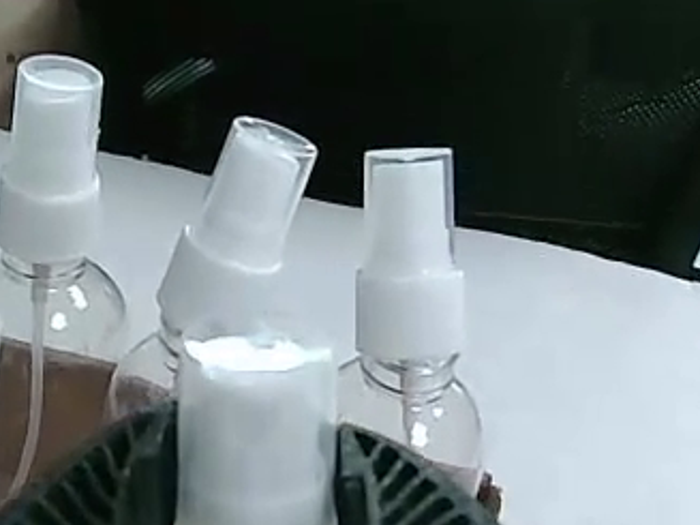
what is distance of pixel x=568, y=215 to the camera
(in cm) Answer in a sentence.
Its depth is about 64.8 centimetres.
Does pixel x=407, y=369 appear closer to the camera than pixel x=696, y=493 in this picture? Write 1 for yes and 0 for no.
1
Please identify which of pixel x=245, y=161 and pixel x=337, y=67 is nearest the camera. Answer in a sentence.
That's pixel x=245, y=161.
